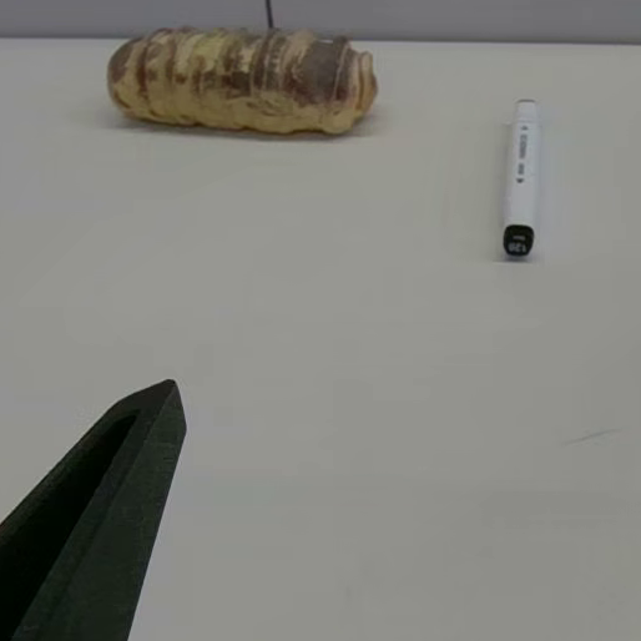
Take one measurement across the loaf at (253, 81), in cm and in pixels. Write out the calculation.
Physical size ≈ 15.6 cm
Edge pixels: (106, 79), (375, 84)
Size in the image = sqrt((375 - 106)^2 + (84 - 79)^2) = 269 px
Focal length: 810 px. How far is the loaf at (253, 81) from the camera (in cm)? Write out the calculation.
Distance = focal length * physical size / size in the image = 810 * 15.6 / 269 = 47.0 cm
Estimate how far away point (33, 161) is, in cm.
45.6
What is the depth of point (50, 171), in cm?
44.8
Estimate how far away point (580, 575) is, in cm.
24.1
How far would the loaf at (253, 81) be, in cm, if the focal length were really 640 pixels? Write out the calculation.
Distance = focal length * physical size / size in the image = 640 * 15.6 / 269 = 37.1 cm
